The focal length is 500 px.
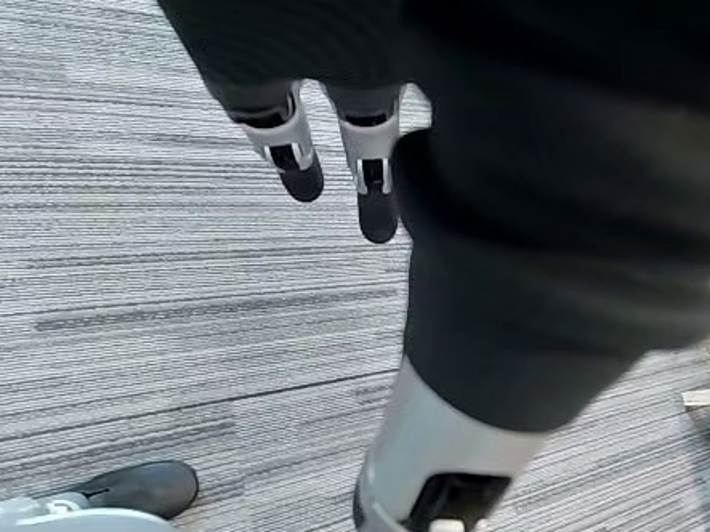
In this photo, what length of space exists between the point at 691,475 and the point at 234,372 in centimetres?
74.2

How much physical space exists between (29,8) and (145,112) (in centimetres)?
15.7

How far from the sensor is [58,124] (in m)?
0.611

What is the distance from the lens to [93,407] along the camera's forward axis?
0.534m

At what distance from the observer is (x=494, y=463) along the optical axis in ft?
0.236

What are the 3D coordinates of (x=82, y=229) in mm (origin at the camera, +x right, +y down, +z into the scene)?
(-284, -35, 585)

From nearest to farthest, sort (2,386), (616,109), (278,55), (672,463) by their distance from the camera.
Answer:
(616,109), (278,55), (2,386), (672,463)

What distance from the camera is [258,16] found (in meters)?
0.074

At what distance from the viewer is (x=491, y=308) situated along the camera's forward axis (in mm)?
59

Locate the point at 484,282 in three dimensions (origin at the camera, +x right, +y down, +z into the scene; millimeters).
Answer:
(15, 2, 58)

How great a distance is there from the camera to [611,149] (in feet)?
0.164

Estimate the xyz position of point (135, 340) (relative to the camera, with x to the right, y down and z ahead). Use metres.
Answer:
(-0.229, 0.081, 0.562)

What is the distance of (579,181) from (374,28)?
0.036 metres

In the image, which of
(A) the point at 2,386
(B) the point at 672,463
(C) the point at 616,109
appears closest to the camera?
(C) the point at 616,109

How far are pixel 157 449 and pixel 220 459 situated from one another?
2.44 inches

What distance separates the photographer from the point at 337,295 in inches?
24.95

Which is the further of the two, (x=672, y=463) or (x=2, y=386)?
(x=672, y=463)

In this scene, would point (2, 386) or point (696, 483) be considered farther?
point (696, 483)

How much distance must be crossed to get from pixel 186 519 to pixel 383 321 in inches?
12.20

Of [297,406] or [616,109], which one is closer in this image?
[616,109]

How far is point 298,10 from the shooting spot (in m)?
0.071

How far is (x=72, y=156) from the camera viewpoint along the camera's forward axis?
1.987ft

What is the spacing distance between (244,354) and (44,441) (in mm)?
200
